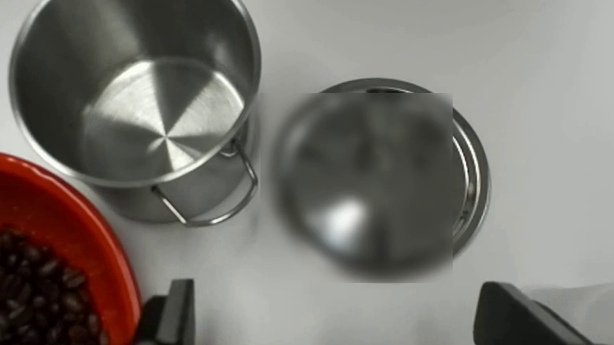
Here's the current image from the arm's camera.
The lid at (x=384, y=190) less wide than 4.9 centimetres?
(A) No
(B) Yes

(A) No

Give me the range from the camera to the lid at (x=384, y=190).
(A) 39.8 centimetres
(B) 14.8 centimetres
(C) 65.1 centimetres
(D) 24.3 centimetres

(D) 24.3 centimetres

